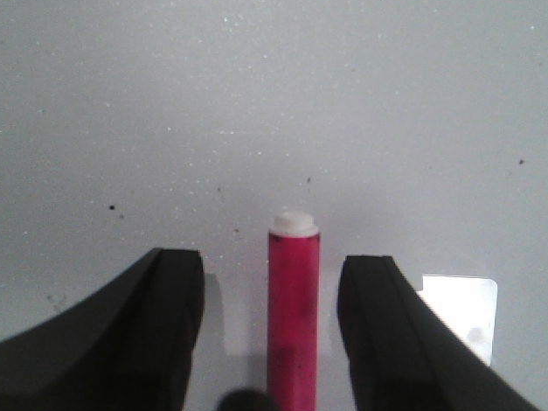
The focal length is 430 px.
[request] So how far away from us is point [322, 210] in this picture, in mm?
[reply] It's roughly 142 millimetres from the lens.
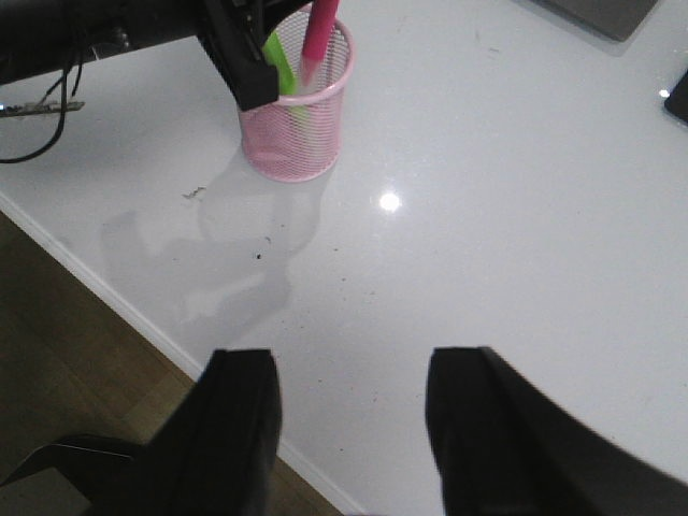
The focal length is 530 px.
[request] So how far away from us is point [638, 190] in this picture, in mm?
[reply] It's roughly 445 millimetres from the lens.
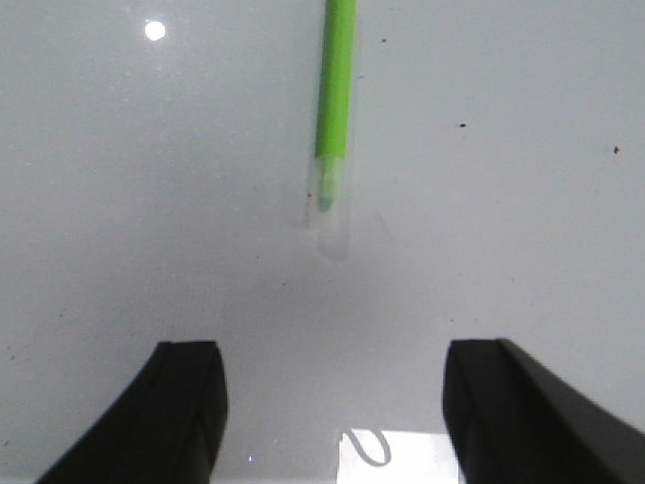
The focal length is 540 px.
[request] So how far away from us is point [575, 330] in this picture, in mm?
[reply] It's roughly 272 millimetres from the lens.
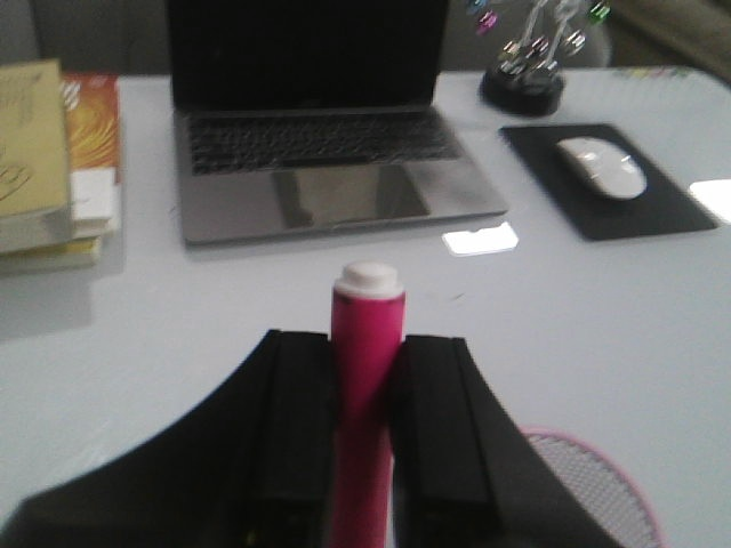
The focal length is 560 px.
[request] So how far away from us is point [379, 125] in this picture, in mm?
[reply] It's roughly 636 millimetres from the lens.
